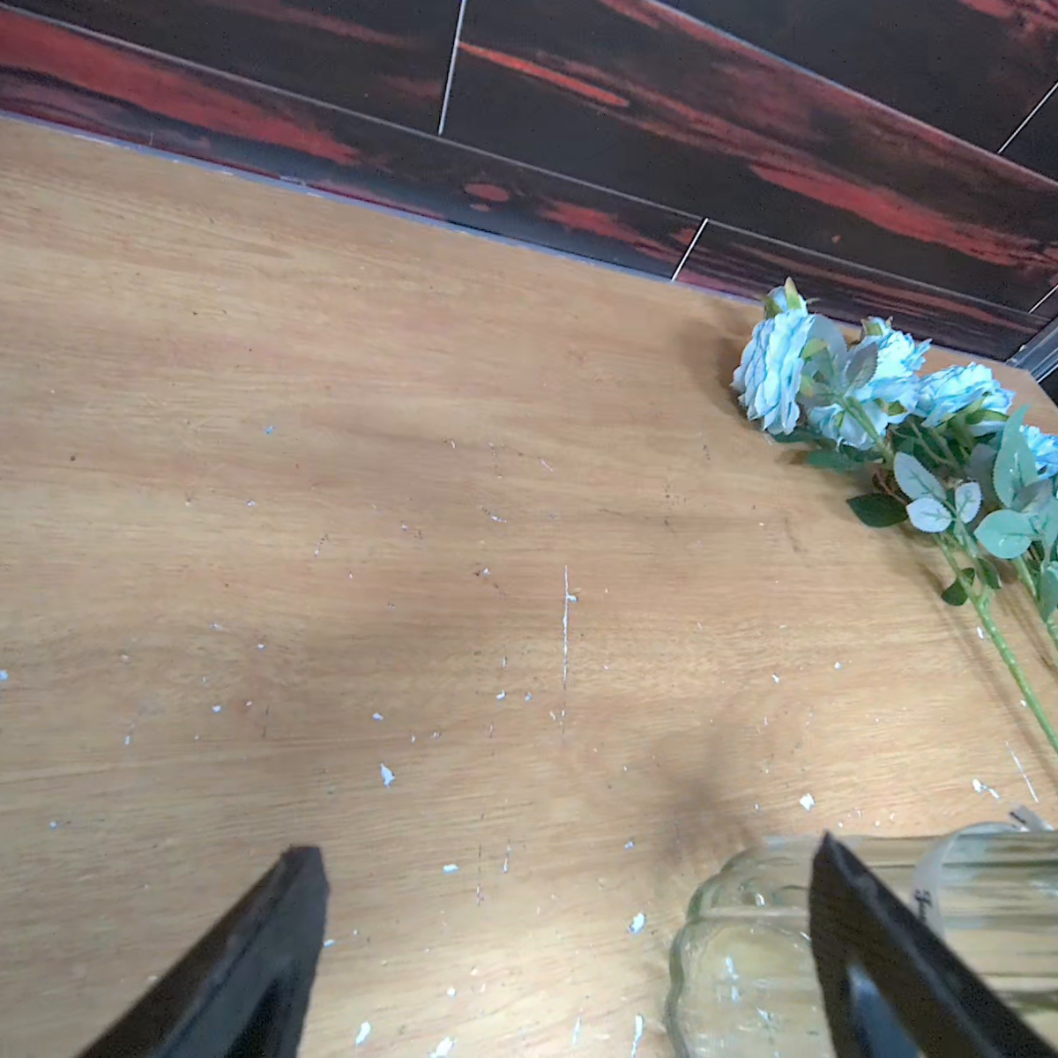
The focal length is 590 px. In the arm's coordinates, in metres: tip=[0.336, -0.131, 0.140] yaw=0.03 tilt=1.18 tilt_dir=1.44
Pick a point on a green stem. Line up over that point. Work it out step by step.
Green stem: pixel (1047, 729)
Spot straight below the gripper: (410, 960)
Gap right in the image ~ 0.369 m
Gap up in the image ~ 0.120 m
Image right, in the arm's axes = (cos(yaw), sin(yaw)) = (cos(0.03), sin(0.03)) = (1.000, 0.030)
Image up, in the arm's axes = (-sin(yaw), cos(yaw)) = (-0.030, 1.000)
Move = gap right * image right + gap up * image up = 0.369 * (1.000, 0.030) + 0.120 * (-0.030, 1.000) = (0.365, 0.131) m
New position = tip + move = (0.336, -0.131) + (0.365, 0.131) = (0.701, 0.000) m
Length of the move = sqrt(0.365**2 + 0.131**2) = 0.388 m
Already lined up (within 0.02 m)? 0.388 >= 0.02, so no
